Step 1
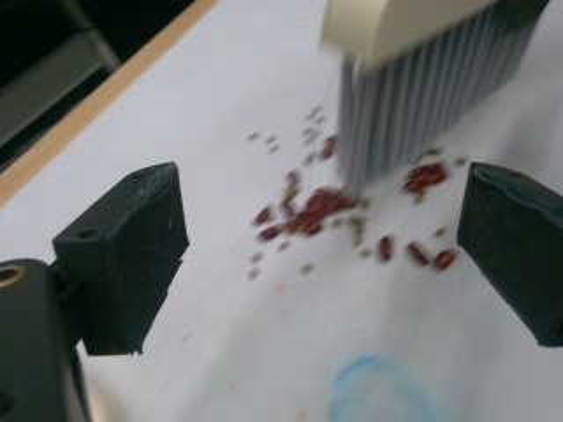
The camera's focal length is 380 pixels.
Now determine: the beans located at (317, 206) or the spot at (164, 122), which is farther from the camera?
Farther: the spot at (164, 122)

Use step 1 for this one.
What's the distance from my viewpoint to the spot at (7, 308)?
Maybe 6.3 centimeters.

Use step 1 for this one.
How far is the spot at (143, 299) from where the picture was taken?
Maybe 8.2 centimeters.

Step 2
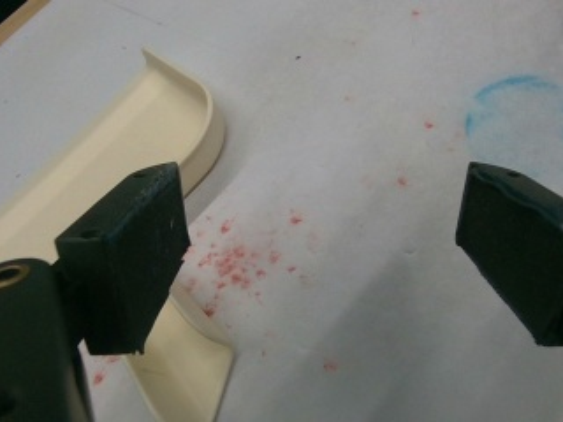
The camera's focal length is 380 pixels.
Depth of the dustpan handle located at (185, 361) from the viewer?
The dustpan handle located at (185, 361) sits about 14.7 centimeters away.

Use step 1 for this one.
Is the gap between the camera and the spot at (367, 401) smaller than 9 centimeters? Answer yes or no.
No.

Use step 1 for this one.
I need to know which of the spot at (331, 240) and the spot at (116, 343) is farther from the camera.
It's the spot at (331, 240).

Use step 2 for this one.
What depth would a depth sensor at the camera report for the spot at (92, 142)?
I'd estimate 22.8 centimeters.

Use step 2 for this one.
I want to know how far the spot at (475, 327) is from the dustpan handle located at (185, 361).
approx 10.4 centimeters

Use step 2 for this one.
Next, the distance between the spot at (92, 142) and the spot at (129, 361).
About 13.6 centimeters.

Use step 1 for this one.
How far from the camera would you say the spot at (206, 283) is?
It's roughly 25.2 centimeters from the lens.

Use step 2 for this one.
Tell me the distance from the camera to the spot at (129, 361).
Depth: 14.7 centimeters.

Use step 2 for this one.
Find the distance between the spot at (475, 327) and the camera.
Roughly 11.9 centimeters from the viewpoint.

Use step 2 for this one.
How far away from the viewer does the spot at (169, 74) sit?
21.7 centimeters from the camera.

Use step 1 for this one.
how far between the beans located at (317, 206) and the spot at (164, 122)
The distance is about 21.3 centimeters.

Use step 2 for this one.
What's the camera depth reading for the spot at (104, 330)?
Roughly 7.8 centimeters from the viewpoint.

